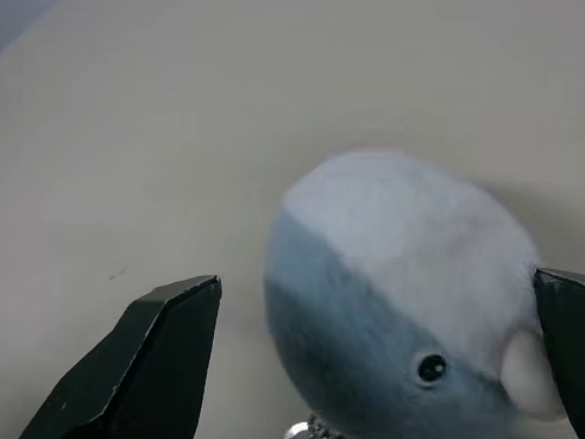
Estimate depth: the grey-and-white fluffy pompom charm at (406, 309). Not visible? Then just say 'missing'. ~0.087 metres
